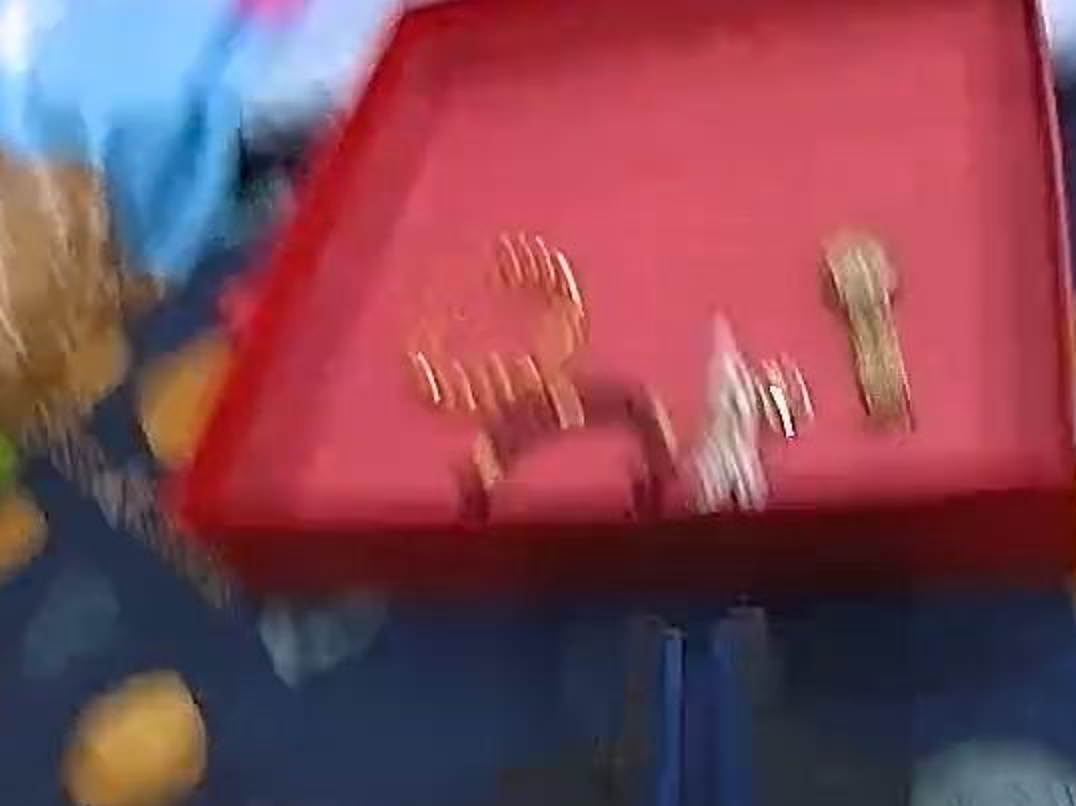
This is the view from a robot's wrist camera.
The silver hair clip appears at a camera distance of 33.6 cm.
